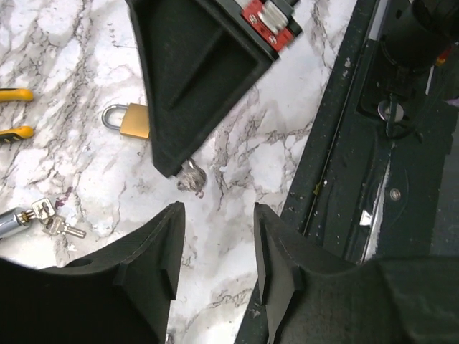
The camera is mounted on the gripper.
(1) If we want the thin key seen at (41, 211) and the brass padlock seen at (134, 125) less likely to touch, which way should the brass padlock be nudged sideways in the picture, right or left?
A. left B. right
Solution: B. right
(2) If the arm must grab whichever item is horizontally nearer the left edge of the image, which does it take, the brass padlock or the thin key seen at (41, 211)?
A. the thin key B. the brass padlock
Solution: A. the thin key
